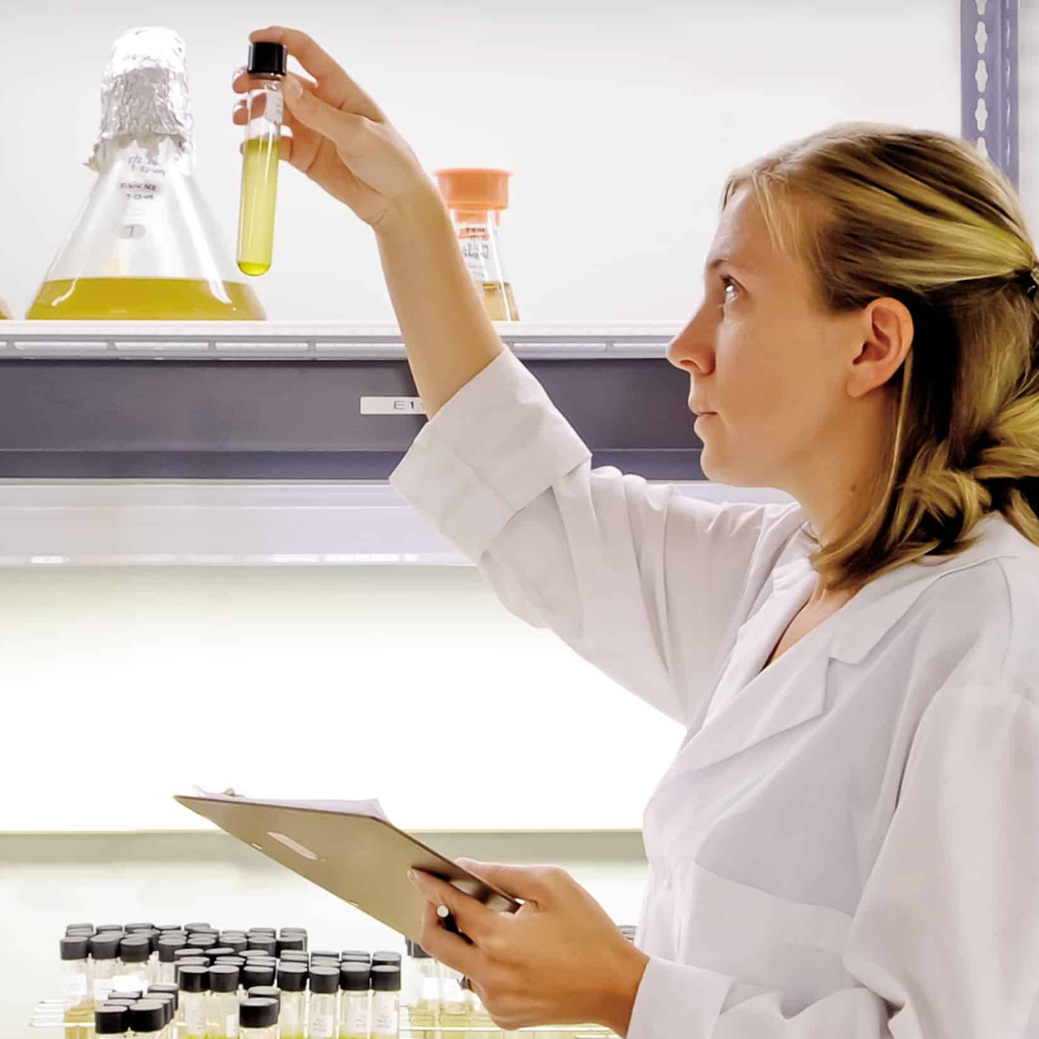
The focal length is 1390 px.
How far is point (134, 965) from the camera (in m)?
1.296
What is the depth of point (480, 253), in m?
1.327
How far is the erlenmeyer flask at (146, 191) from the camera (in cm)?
128.7
